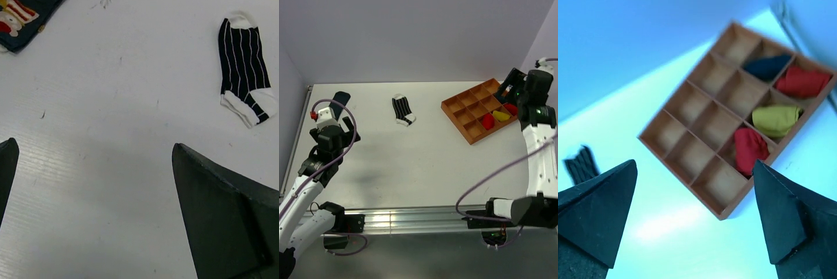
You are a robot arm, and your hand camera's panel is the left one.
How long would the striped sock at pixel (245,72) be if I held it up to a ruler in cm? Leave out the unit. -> 18.8
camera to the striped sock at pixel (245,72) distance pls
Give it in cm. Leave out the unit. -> 43.7
